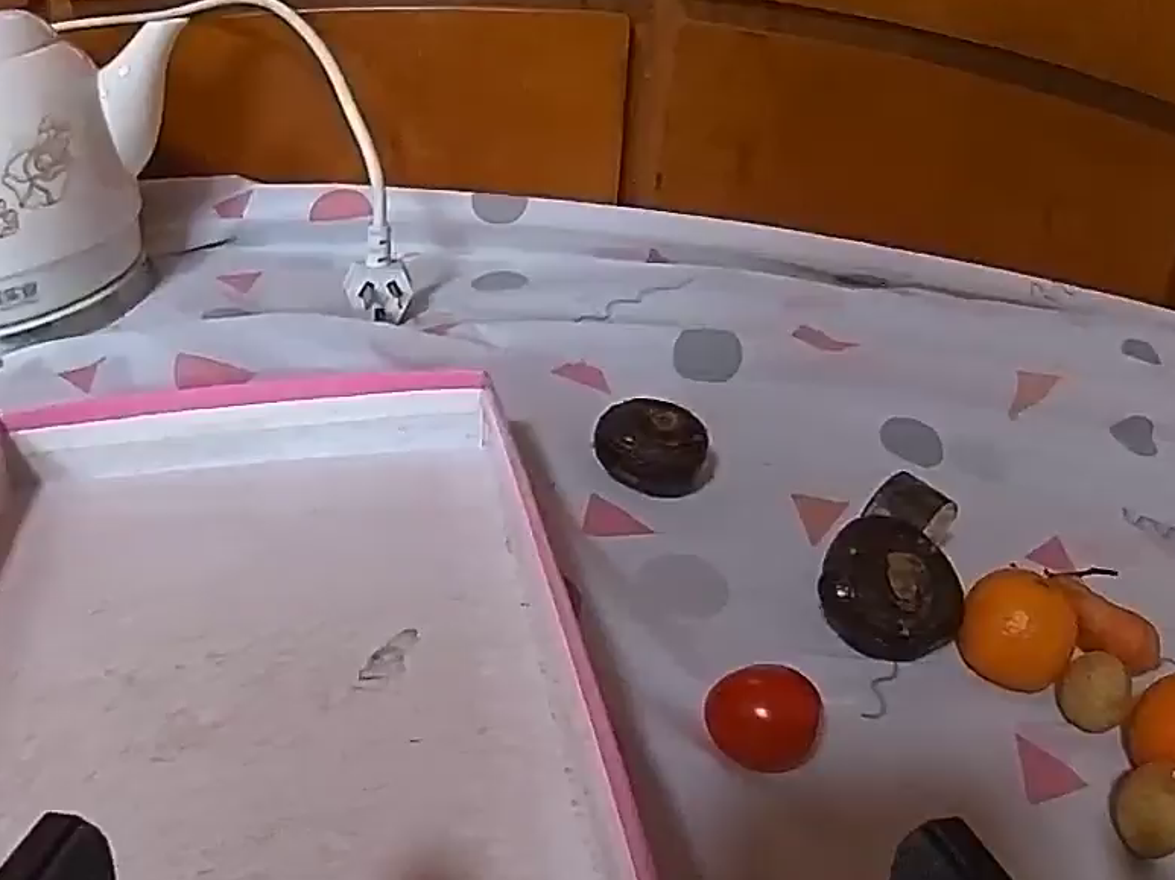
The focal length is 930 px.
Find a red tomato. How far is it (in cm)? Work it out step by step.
Pixel: (759, 718)
Opposite edges: (764, 664), (764, 772)
Span in the image = 772 - 664 = 108 px
True span ~ 2.8 cm
Depth = focal length * true span / span in the image = 930 * 2.8 / 108 = 24.1 cm
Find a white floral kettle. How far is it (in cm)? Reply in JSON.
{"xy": [8, 198], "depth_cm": 37.9}
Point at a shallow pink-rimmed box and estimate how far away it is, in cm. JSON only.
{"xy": [613, 791], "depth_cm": 18.8}
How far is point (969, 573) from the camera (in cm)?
31.7
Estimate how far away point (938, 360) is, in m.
0.403
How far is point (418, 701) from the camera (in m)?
0.245
